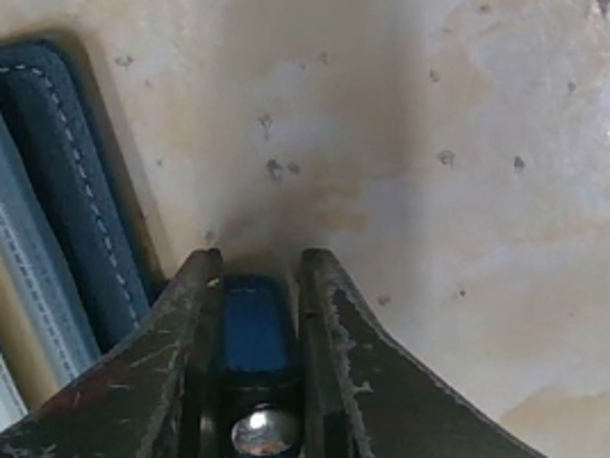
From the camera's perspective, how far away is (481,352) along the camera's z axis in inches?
6.17

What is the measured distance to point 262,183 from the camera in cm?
14.6

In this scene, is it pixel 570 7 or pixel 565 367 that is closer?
pixel 570 7

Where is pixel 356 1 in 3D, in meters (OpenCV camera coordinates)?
(0.007, -0.031, 0.132)

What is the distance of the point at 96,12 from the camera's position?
13.6 centimetres

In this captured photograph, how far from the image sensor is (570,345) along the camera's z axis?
0.155 metres

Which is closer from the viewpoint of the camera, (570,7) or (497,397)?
(570,7)

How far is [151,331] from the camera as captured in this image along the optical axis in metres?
0.109

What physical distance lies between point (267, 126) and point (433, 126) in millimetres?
24

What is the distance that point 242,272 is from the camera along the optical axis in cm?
15.4

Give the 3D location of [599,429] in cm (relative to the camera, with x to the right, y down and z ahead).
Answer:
(4.7, 3.2, 16.1)

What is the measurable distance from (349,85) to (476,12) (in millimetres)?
20

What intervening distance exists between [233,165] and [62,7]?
0.033 meters

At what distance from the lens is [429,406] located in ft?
0.293

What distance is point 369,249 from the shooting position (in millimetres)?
150

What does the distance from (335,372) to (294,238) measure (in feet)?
0.179

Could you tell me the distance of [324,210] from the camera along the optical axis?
0.484 ft

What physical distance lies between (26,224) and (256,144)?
0.115ft

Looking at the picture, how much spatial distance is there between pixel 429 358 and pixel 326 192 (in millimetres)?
33

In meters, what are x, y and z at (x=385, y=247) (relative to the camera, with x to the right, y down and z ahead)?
(0.012, 0.002, 0.150)
